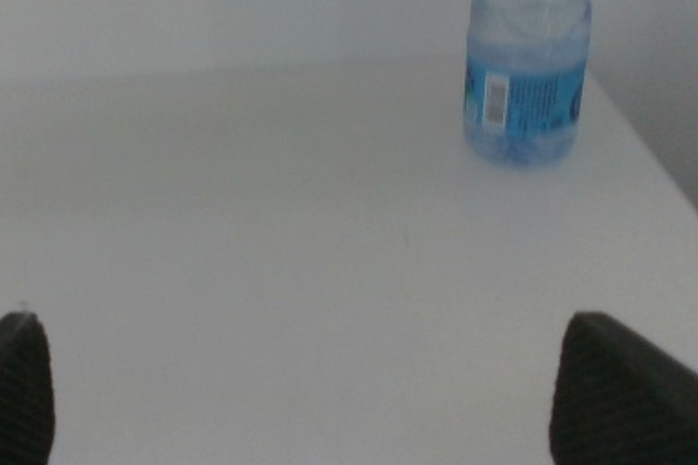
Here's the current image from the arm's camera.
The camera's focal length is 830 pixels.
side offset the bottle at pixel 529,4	13.4 centimetres to the right
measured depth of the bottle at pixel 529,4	43.7 centimetres
